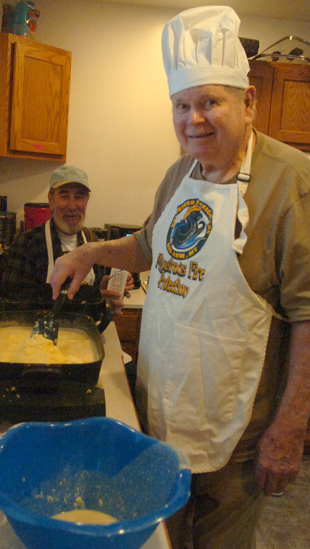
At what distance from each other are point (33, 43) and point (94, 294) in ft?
5.87

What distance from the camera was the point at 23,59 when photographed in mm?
2408

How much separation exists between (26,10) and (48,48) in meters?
0.23

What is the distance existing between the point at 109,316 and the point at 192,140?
1.95 ft

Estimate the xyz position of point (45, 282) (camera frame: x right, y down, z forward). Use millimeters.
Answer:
(-522, 37, 2072)

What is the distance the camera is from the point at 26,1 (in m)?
2.47

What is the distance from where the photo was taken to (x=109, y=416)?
0.92 meters

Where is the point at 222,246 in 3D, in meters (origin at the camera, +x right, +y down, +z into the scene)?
(0.14, -0.06, 0.91)

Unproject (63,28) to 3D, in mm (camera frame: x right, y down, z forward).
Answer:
(-581, -1551, 2761)

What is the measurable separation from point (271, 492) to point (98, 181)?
93.3 inches

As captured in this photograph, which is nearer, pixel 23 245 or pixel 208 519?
pixel 208 519

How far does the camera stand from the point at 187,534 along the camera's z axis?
111 centimetres

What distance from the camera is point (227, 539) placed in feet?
3.38

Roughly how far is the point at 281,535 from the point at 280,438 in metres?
1.32

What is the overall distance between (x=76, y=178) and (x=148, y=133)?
909 millimetres

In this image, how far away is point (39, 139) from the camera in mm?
2577

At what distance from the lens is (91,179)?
9.66 ft

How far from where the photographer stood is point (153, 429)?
3.29 feet

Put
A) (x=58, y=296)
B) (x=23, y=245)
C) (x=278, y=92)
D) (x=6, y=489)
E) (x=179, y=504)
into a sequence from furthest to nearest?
(x=278, y=92)
(x=23, y=245)
(x=58, y=296)
(x=6, y=489)
(x=179, y=504)

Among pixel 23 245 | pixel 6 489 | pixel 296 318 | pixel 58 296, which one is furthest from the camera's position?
pixel 23 245

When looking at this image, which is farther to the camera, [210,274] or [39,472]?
[210,274]

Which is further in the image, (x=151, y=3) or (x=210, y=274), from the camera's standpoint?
(x=151, y=3)

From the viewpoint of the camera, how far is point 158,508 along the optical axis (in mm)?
555
